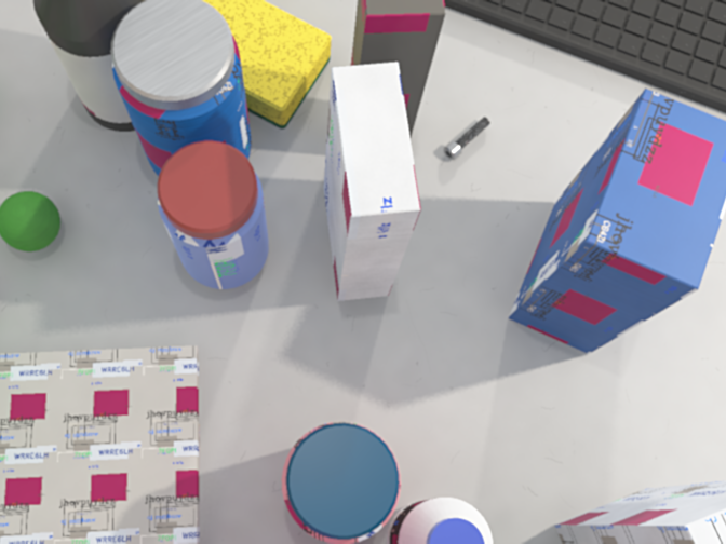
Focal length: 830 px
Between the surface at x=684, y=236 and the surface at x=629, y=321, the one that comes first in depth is the surface at x=684, y=236.
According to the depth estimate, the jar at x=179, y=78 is 48.3cm from the camera.
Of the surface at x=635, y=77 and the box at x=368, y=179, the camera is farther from the surface at x=635, y=77.
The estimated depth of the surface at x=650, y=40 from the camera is 65.9cm.
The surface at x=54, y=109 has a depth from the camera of 62.4cm.
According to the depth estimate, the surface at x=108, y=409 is 55.1cm from the camera.
